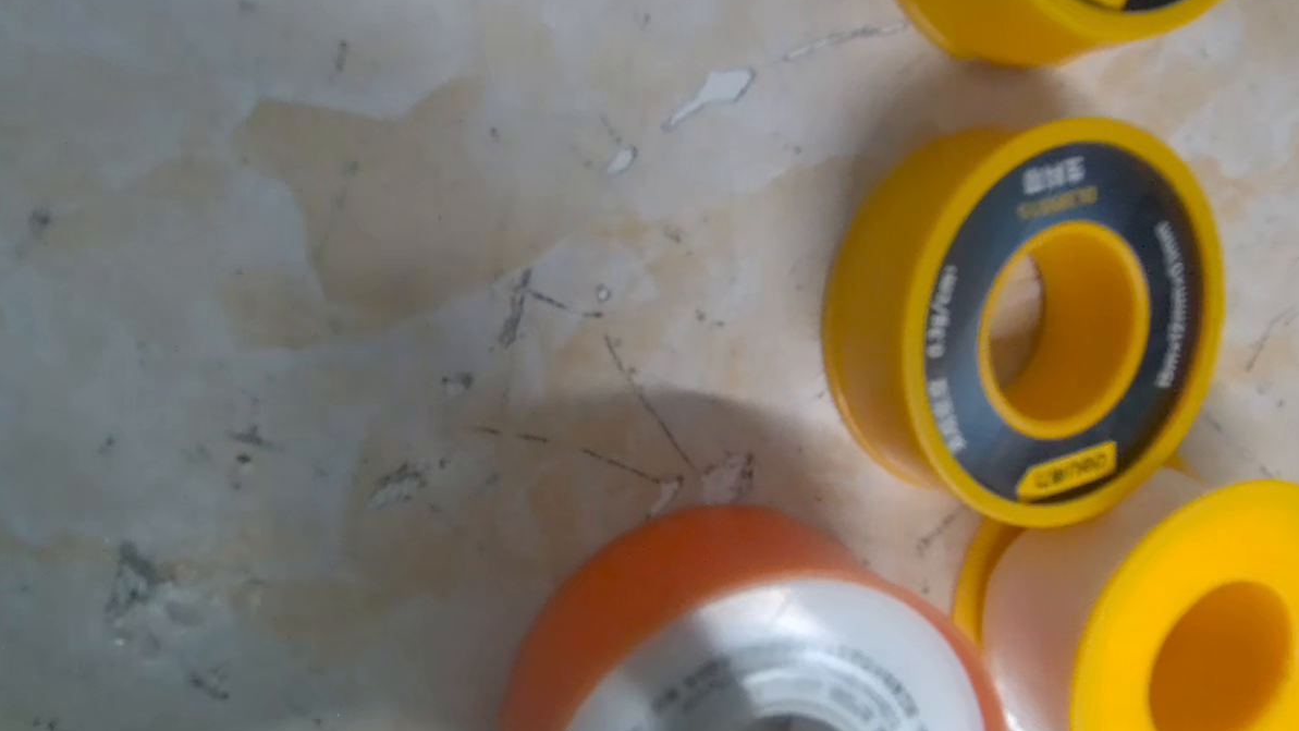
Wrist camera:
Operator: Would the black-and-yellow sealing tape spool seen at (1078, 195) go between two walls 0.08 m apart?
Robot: yes
